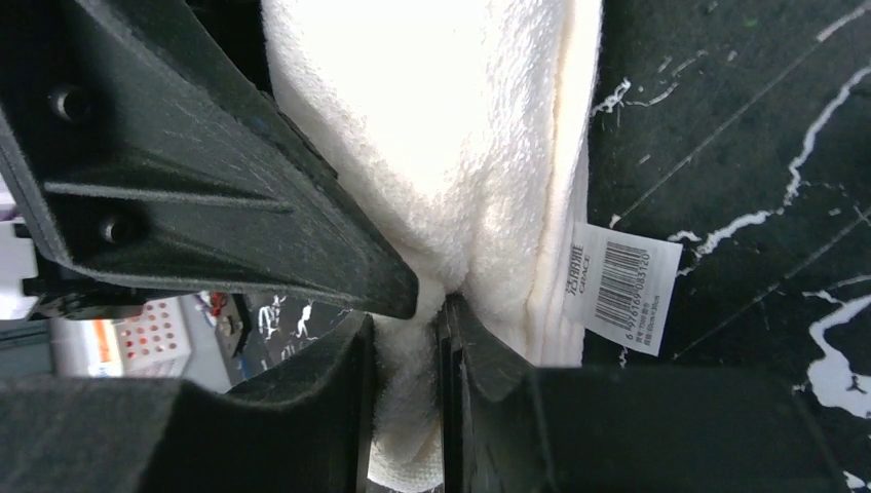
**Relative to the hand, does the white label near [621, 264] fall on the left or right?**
Right.

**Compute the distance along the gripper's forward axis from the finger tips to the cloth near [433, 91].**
1.2 cm.

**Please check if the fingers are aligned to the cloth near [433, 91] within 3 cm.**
No.

